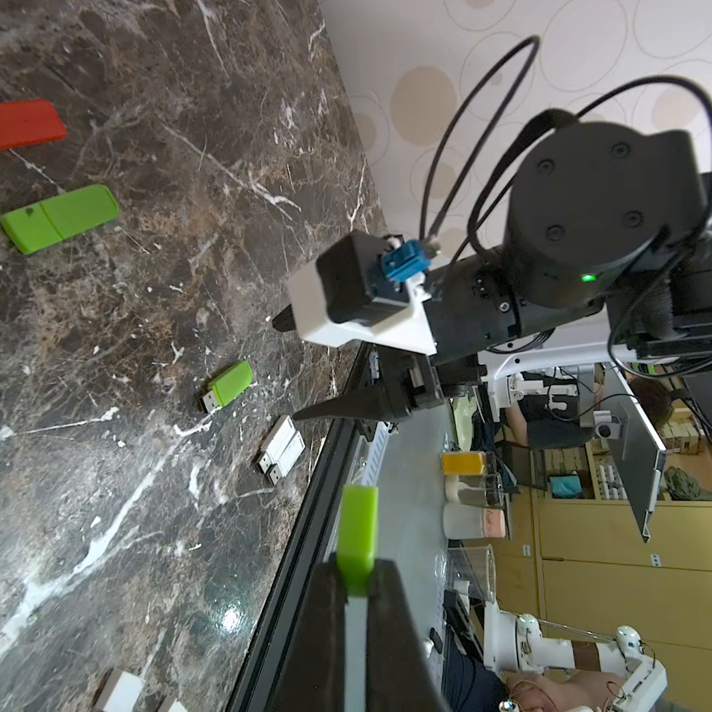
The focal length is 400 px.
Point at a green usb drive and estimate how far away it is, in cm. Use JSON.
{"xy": [36, 226], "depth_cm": 19.1}
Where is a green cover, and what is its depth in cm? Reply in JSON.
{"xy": [356, 547], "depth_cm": 8.6}
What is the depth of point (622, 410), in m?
0.88
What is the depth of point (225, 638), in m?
0.28
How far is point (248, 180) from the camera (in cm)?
35.5
